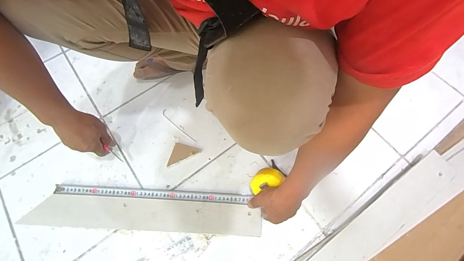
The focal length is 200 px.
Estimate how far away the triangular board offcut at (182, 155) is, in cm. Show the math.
Endpoints: (166, 166), (201, 149)
True span ≈ 10.3 cm
Span in pixels = sqrt((201 - 166)^2 + (166 - 149)^2) = 39 px
Distance from the camera = focal length * true span / span in pixels = 200 * 10.3 / 39 = 52.8 cm
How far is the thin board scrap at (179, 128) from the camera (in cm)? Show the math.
Endpoints: (163, 109), (195, 142)
True span ≈ 12.9 cm
Span in pixels = sqrt((195 - 163)^2 + (142 - 109)^2) = 46 px
Distance from the camera = focal length * true span / span in pixels = 200 * 12.9 / 46 = 56.1 cm
